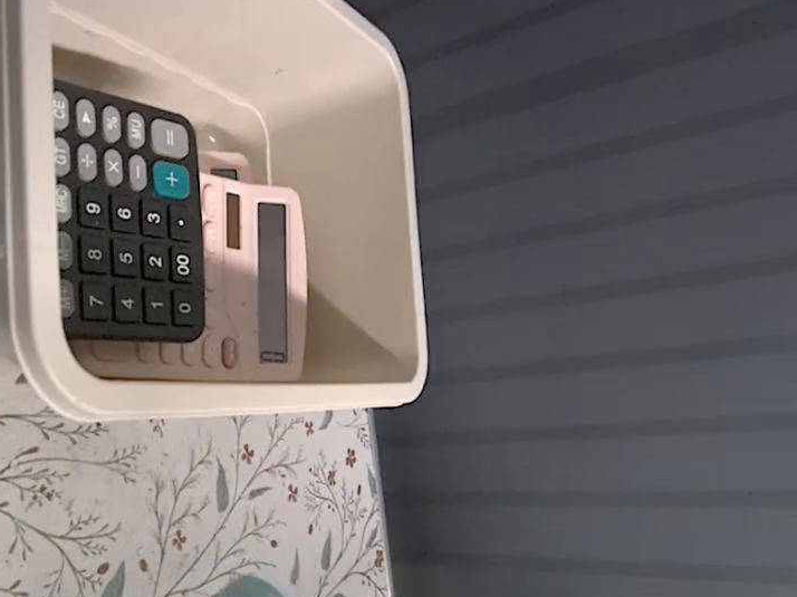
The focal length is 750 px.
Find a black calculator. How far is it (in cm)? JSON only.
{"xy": [122, 146], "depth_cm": 38.4}
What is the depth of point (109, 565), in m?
0.429
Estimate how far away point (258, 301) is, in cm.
46.5
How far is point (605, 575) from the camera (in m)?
0.661
